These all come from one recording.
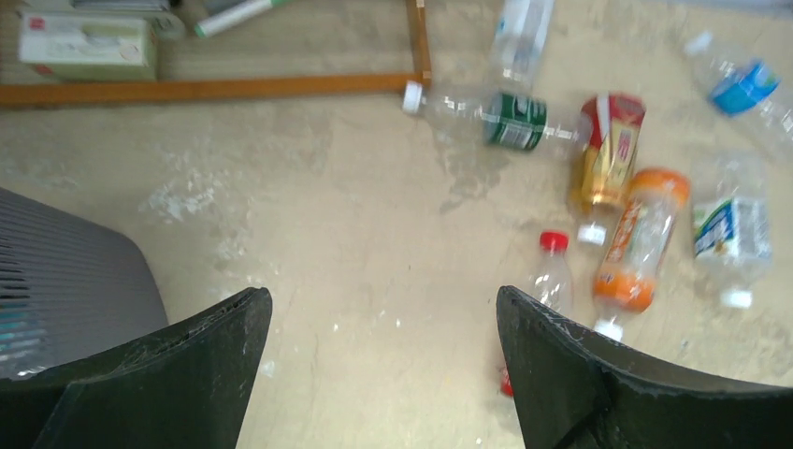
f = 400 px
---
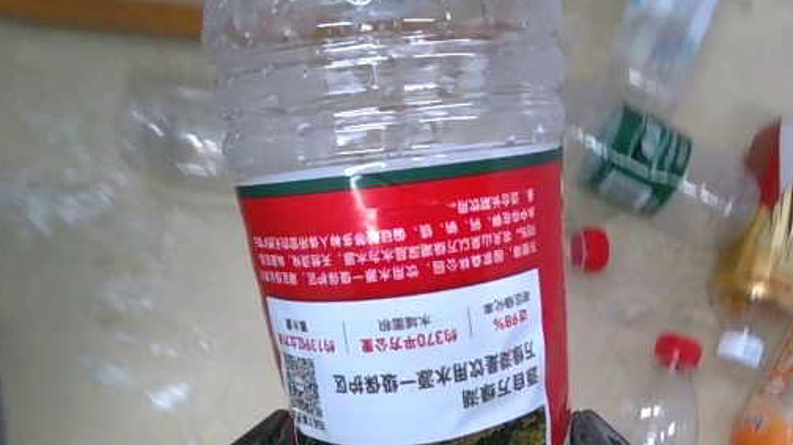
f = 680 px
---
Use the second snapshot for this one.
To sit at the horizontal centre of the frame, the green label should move left.
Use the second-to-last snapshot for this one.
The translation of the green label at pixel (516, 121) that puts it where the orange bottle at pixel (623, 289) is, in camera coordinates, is 5 inches right, 8 inches down and 0 inches back.
